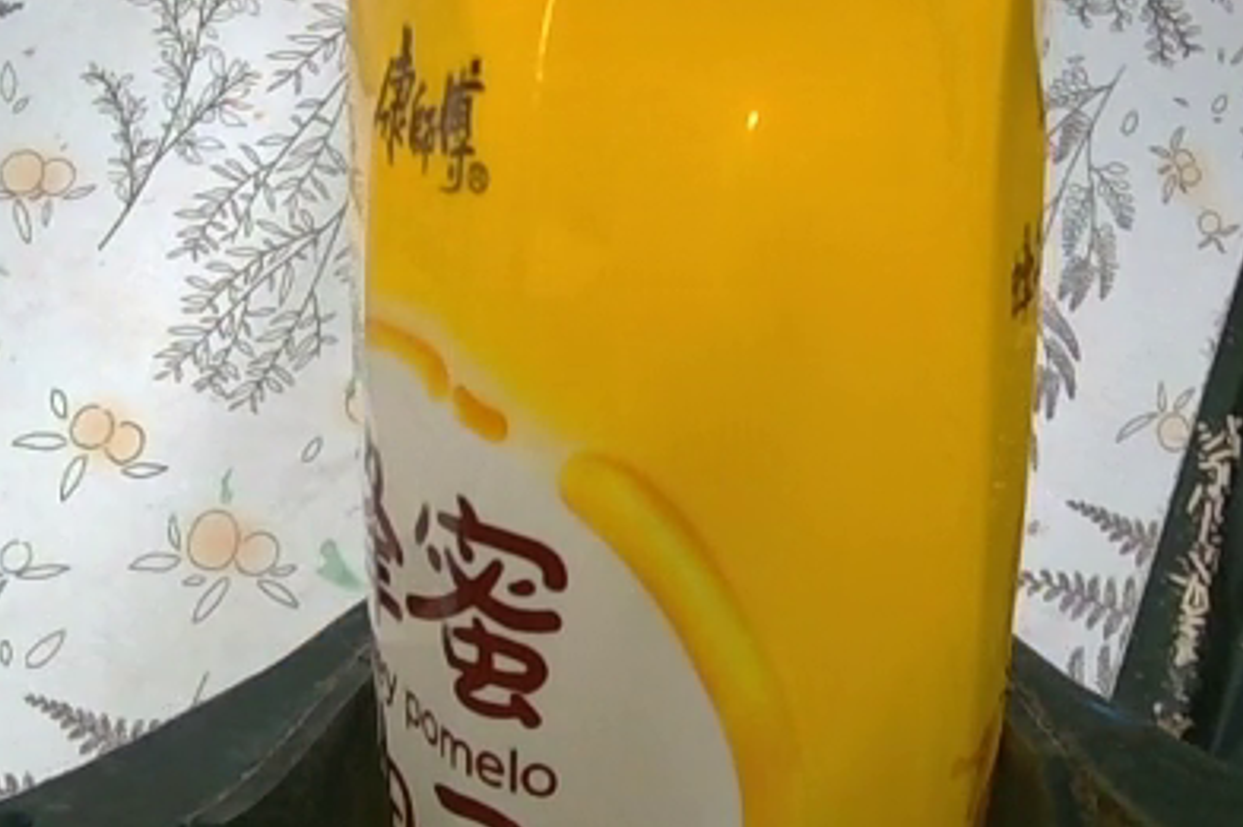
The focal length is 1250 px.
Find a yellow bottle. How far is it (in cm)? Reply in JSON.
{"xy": [702, 141], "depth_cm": 6.9}
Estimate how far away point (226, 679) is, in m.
0.263
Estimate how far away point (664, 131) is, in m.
0.069
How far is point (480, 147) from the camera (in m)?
0.070
